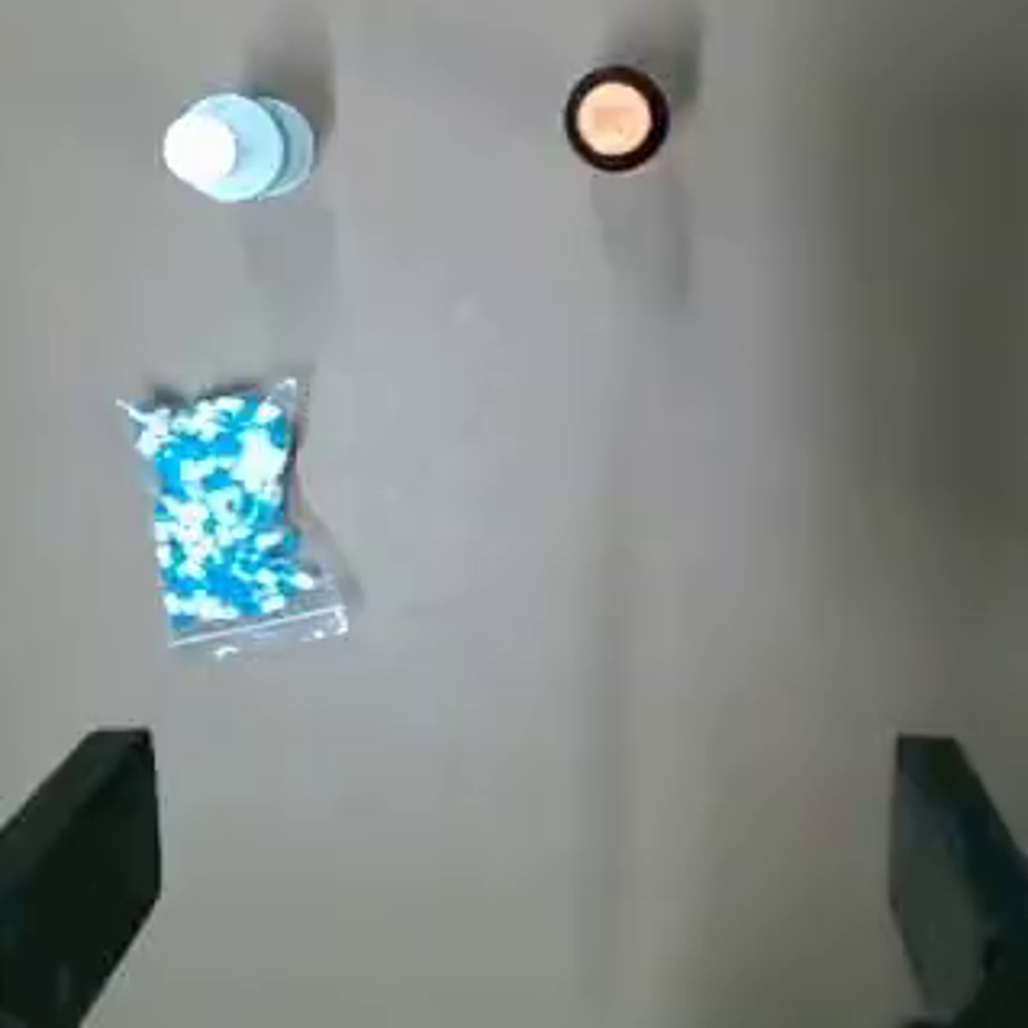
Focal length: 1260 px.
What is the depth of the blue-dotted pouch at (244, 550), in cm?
66.2
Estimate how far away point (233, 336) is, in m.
0.62
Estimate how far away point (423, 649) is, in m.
0.64
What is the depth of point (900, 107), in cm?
59.1
